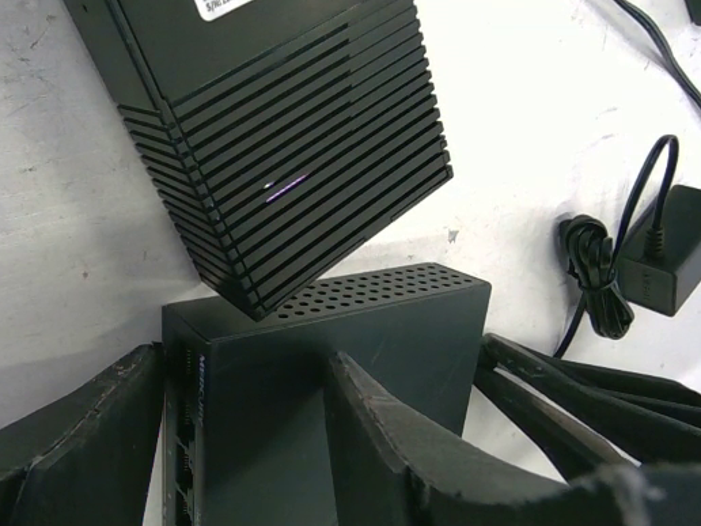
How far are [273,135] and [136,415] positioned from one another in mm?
64

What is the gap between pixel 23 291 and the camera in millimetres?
119

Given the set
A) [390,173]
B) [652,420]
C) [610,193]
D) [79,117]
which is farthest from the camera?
[610,193]

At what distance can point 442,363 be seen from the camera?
0.184 metres

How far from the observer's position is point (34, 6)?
0.350ft

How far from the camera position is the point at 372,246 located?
0.611ft

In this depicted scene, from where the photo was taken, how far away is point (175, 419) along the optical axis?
0.144 m

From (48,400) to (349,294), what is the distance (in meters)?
0.082

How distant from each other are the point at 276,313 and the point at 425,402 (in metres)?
0.065

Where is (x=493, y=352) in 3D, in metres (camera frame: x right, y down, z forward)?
(0.051, 0.033, 0.222)

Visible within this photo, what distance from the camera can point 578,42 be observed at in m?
0.225

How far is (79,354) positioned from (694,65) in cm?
28.6

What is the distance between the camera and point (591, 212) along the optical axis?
0.268 metres

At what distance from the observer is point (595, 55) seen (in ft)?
0.772

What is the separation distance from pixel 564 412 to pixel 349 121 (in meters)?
0.135

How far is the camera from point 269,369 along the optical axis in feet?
0.460

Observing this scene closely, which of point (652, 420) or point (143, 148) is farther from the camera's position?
point (652, 420)

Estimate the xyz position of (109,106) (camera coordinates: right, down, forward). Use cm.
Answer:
(-5.2, -3.4, 12.1)

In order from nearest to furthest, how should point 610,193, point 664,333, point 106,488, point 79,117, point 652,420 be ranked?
point 106,488 < point 79,117 < point 652,420 < point 610,193 < point 664,333

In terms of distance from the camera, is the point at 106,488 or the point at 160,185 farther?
the point at 160,185

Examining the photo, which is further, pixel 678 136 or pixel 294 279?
pixel 678 136

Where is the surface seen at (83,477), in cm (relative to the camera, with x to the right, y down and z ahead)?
(-4.0, 3.2, 8.1)

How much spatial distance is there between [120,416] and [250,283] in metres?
0.040
